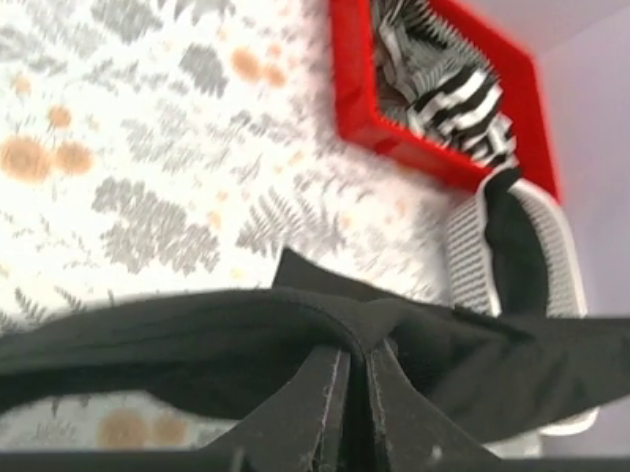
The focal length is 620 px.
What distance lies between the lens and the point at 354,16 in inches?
31.38

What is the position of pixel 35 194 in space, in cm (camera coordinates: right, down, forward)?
(-22.7, -3.3, 52.3)

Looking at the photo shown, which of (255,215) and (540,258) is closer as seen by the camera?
(255,215)

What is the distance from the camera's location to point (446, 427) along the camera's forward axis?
8.7cm

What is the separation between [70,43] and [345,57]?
0.34 metres

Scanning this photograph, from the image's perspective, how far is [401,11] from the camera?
0.88 meters

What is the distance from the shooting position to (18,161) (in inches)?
20.56

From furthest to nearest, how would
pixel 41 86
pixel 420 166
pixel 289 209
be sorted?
pixel 420 166 → pixel 289 209 → pixel 41 86

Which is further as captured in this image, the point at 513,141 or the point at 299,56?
the point at 513,141

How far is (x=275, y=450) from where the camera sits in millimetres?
79

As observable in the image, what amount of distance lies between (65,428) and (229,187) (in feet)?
0.93

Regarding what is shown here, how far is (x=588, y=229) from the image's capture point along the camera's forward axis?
3.083 ft

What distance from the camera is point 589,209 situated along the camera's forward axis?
947mm

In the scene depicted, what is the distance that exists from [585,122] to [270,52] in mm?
539

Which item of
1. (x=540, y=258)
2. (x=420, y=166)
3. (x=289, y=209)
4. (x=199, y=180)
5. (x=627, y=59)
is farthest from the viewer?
(x=627, y=59)

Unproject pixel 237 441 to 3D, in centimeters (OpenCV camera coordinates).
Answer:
(-1.1, 2.8, 8.5)

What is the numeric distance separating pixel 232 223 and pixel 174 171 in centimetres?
7.7

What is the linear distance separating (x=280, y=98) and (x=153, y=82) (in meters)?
0.16

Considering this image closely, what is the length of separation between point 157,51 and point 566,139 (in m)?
0.67

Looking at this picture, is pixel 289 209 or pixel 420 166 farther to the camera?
pixel 420 166

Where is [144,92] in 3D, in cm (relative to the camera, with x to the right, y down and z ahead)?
(-16.5, -13.9, 62.4)

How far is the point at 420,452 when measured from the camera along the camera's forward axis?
0.253 feet

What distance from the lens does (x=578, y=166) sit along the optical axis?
0.97 m
